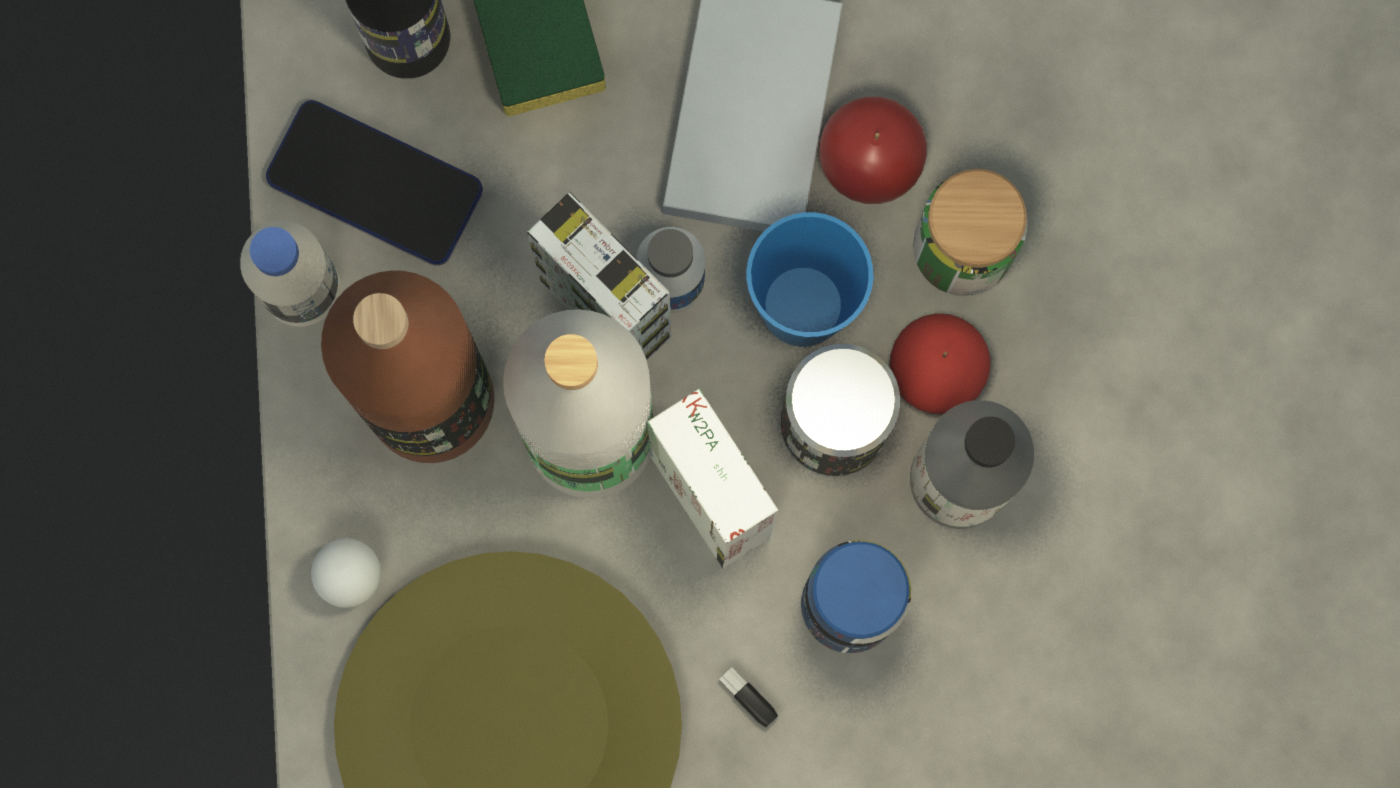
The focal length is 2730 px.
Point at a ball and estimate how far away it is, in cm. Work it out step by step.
Pixel: (346, 572)
Endpoints: (321, 597), (370, 548)
Size in the image = √((370 − 321)² + (597 − 548)²) = 69 px
Real size ≈ 4.6 cm
Distance from the camera = focal length × real size ÷ size in the image = 2730 × 4.6 ÷ 69 = 182.0 cm
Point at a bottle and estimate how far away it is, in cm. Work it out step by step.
Pixel: (581, 401)
Endpoints: (519, 431), (648, 374)
Size in the image = √((648 − 519)² + (431 − 374)²) = 141 px
Real size ≈ 8.4 cm
Distance from the camera = focal length × real size ÷ size in the image = 2730 × 8.4 ÷ 141 = 162.6 cm
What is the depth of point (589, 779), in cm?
183.1
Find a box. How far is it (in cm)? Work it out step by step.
Pixel: (752, 111)
Endpoints: (683, 96), (821, 120)
Size in the image = √((821 − 683)² + (120 − 96)²) = 140 px
Real size ≈ 9.6 cm
Distance from the camera = focal length × real size ÷ size in the image = 2730 × 9.6 ÷ 140 = 187.2 cm
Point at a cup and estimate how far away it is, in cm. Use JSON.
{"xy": [809, 277], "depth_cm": 188.3}
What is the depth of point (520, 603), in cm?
184.3
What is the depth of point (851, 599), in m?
1.723
